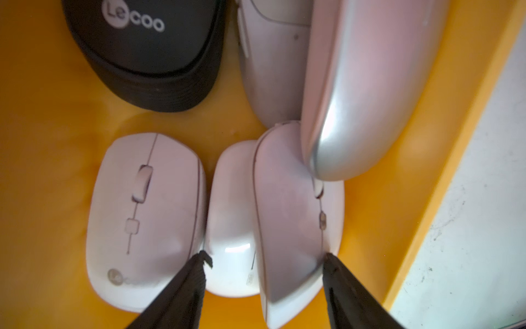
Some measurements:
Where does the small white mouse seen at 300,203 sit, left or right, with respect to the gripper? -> right
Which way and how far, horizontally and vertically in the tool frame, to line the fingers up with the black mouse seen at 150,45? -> left: 1.8in / up: 3.7in
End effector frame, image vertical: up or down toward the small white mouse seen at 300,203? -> up
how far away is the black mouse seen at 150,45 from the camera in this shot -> around 2.9in
